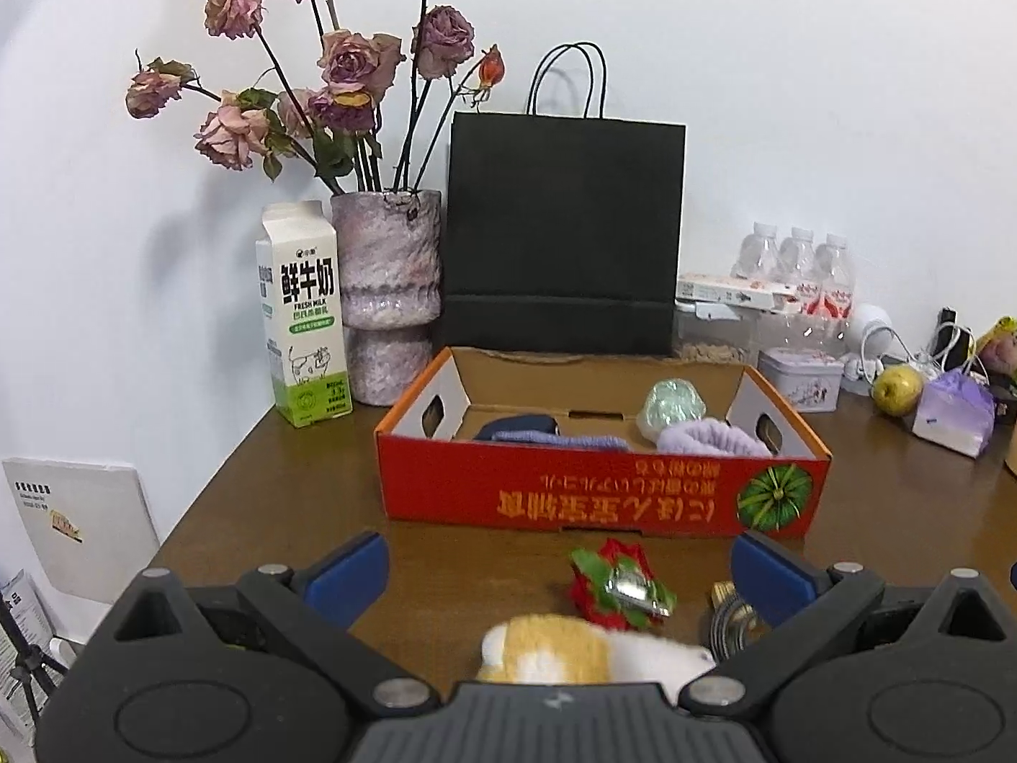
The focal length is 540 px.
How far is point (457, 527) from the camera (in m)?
0.386
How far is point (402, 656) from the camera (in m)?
0.265
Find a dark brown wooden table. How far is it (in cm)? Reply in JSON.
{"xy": [924, 522], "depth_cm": 39.7}
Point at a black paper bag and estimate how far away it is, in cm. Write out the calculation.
Pixel: (564, 234)
Opposite edges: (444, 227), (678, 243)
Span in the image = sqrt((678 - 444)^2 + (243 - 227)^2) = 235 px
Physical span ≈ 25.3 cm
Distance from the camera = focal length * physical span / span in the image = 540 * 25.3 / 235 = 58.1 cm
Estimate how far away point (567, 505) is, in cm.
37.4
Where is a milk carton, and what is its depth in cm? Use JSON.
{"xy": [302, 313], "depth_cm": 50.0}
